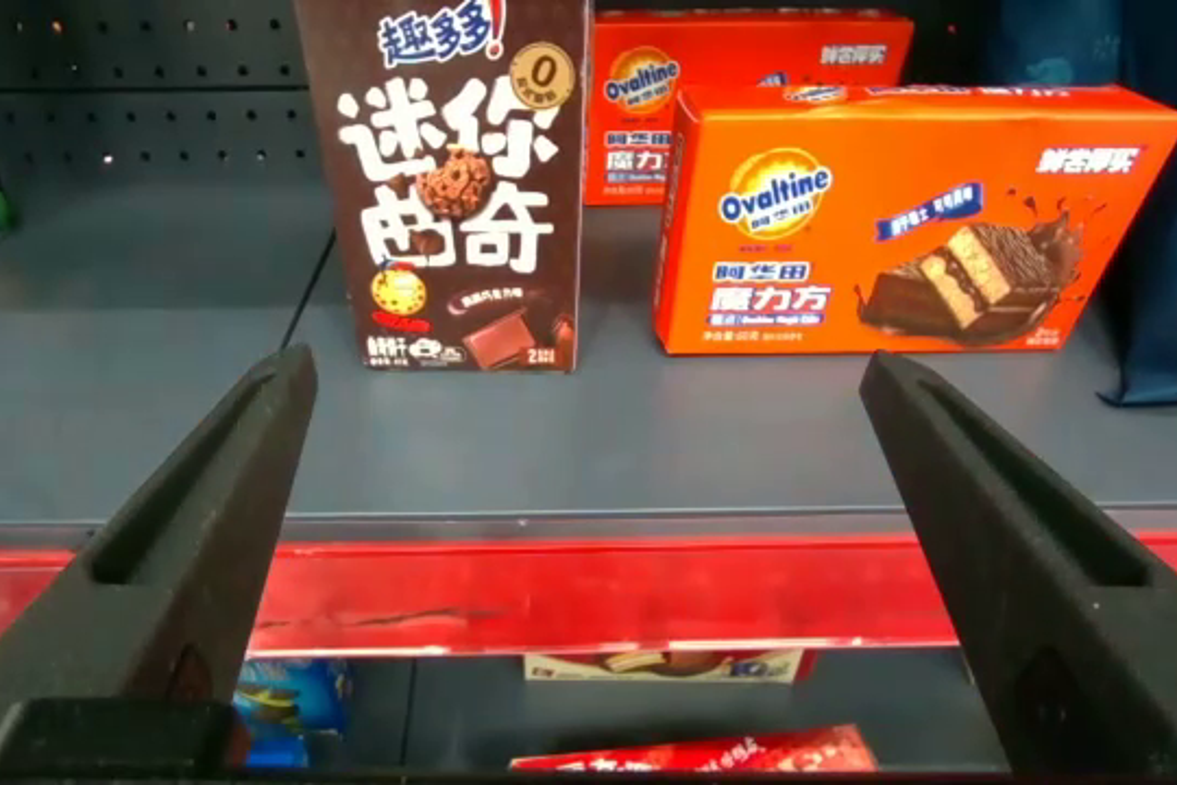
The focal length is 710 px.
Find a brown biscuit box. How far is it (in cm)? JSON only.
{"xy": [443, 186], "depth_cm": 24.3}
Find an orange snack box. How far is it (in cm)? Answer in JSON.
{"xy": [896, 219], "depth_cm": 26.1}
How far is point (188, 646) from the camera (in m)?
0.076
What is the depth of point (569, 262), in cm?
25.9
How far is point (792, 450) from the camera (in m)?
0.257
